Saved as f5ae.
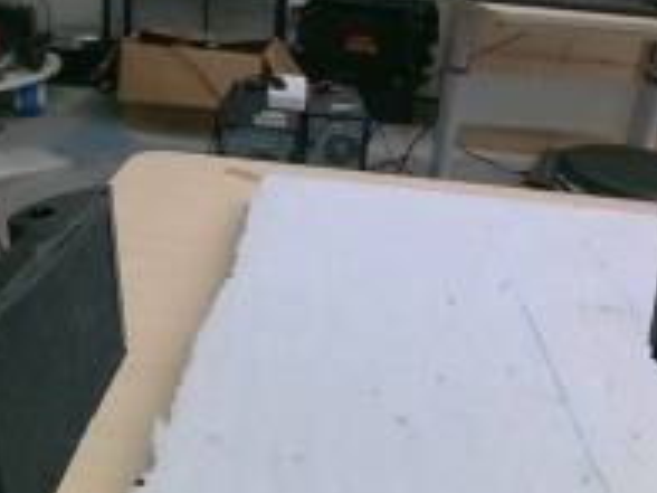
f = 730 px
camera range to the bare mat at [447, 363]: 0.28 m
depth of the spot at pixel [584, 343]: 0.31 m
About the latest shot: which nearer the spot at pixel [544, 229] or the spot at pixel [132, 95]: The spot at pixel [544, 229]
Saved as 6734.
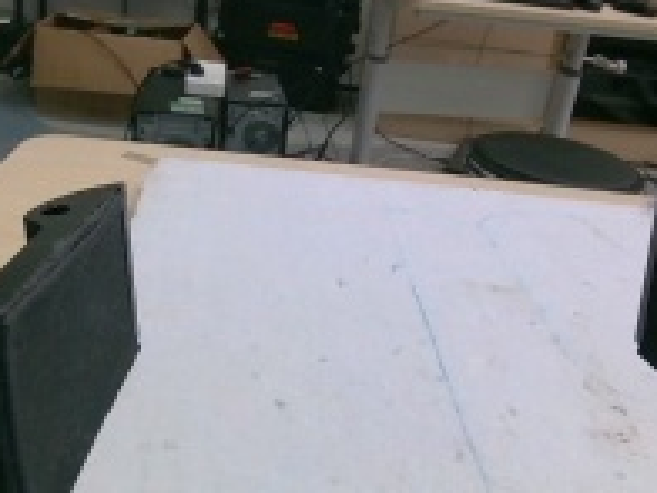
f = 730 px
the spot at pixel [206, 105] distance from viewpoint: 1.56 m
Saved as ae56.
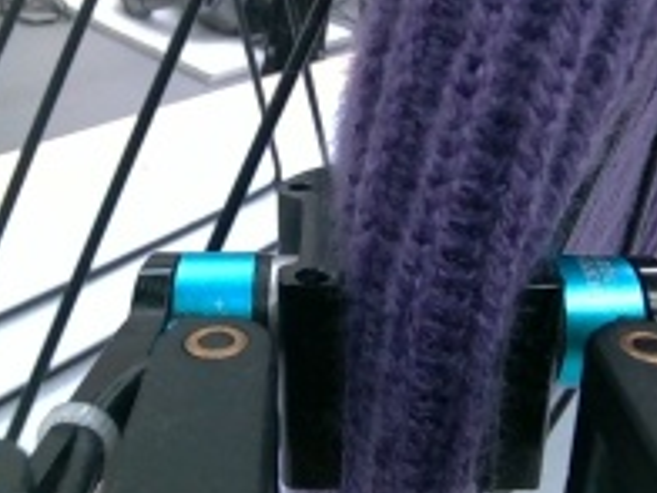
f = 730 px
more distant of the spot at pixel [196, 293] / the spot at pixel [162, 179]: The spot at pixel [162, 179]
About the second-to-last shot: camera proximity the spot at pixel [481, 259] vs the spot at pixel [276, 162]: The spot at pixel [481, 259]
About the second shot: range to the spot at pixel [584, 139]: 2.83 m
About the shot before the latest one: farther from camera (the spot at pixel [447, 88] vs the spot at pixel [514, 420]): The spot at pixel [447, 88]
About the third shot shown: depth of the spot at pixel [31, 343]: 0.24 m
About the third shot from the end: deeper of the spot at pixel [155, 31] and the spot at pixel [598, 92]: The spot at pixel [155, 31]
